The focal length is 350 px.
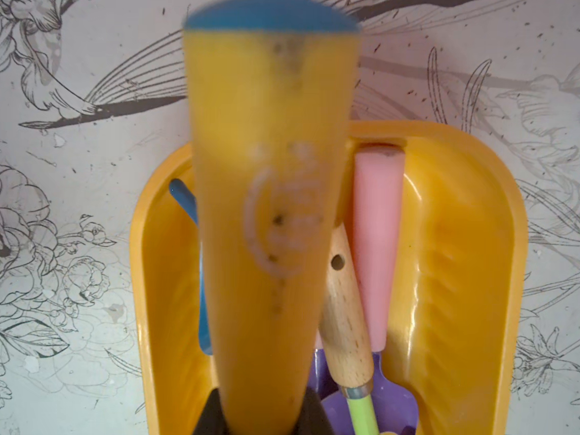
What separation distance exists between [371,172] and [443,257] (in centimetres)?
6.4

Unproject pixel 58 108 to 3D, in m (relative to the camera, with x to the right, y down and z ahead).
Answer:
(-0.134, -0.059, 0.188)

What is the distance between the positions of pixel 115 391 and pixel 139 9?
0.225 metres

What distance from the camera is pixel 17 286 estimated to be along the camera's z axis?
0.687 feet

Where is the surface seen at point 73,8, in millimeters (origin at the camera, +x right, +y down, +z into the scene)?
(-119, -106, 177)

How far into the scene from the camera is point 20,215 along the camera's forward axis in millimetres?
200

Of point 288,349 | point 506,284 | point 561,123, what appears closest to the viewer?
point 288,349

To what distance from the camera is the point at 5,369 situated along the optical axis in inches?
8.73

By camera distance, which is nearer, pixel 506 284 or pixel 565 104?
pixel 506 284

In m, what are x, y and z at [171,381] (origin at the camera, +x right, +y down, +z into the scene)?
(-0.060, 0.077, 0.170)

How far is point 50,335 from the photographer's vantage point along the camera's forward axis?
0.716 ft

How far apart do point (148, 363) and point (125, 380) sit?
100 mm

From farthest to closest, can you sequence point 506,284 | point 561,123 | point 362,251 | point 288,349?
1. point 561,123
2. point 362,251
3. point 506,284
4. point 288,349

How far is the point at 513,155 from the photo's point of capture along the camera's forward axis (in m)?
0.209

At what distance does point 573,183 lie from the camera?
0.214 metres

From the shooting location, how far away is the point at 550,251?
223 millimetres

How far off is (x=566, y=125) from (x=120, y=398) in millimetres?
318

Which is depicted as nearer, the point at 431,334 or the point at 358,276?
the point at 358,276

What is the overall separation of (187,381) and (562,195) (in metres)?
0.239

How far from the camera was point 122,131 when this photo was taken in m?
0.193

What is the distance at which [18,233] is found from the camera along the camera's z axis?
7.96 inches

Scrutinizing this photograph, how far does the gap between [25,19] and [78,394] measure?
22.1 cm

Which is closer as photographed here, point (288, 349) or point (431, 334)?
point (288, 349)
